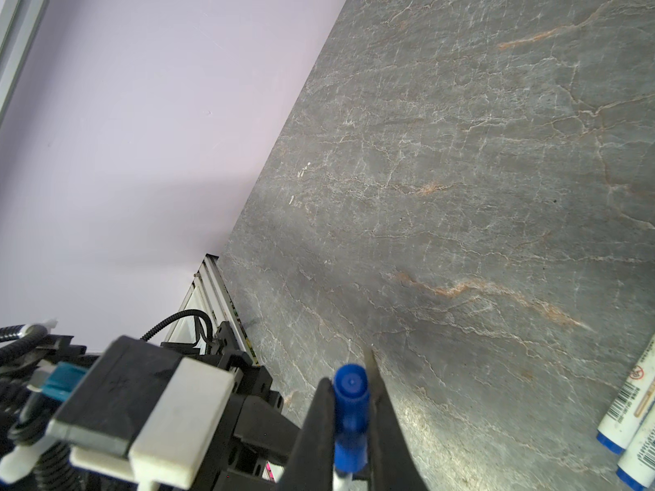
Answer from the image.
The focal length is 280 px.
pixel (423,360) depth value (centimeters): 26.7
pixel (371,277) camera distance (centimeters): 33.7
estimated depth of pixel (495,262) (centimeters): 24.0
